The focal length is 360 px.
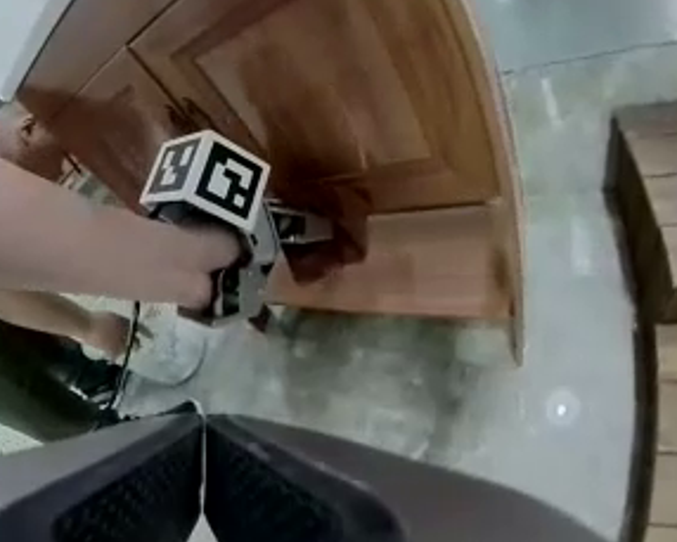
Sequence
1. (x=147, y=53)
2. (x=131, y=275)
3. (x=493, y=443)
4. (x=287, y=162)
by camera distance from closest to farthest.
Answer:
(x=131, y=275) → (x=147, y=53) → (x=287, y=162) → (x=493, y=443)

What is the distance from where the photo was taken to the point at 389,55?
0.837 feet

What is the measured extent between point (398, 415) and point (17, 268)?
63.5 cm

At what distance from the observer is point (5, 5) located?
6.338 ft

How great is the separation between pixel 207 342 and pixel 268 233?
709mm

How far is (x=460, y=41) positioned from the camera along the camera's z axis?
0.767 feet

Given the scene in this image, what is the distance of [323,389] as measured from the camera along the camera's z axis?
734 mm

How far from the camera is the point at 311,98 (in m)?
0.302

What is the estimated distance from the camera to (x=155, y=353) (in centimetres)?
79.2

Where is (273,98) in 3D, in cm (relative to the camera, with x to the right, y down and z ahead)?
(-5.2, -16.0, 31.0)

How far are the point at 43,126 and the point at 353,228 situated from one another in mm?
493

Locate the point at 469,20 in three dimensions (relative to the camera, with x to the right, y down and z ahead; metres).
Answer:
(0.099, -0.161, 0.219)

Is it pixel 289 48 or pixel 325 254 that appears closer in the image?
pixel 289 48

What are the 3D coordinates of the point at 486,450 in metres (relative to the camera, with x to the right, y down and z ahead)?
(0.252, 0.285, 0.580)

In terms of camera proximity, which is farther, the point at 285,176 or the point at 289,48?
the point at 285,176

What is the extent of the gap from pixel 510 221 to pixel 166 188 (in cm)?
32.4

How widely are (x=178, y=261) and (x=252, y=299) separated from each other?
8.6 centimetres

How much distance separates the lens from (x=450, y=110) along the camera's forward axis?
284 millimetres

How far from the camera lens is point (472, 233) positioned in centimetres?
62.7

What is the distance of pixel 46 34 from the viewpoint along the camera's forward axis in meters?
0.257

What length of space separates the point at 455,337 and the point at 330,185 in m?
0.427

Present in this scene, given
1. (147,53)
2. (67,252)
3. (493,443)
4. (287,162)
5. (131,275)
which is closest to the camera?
(67,252)
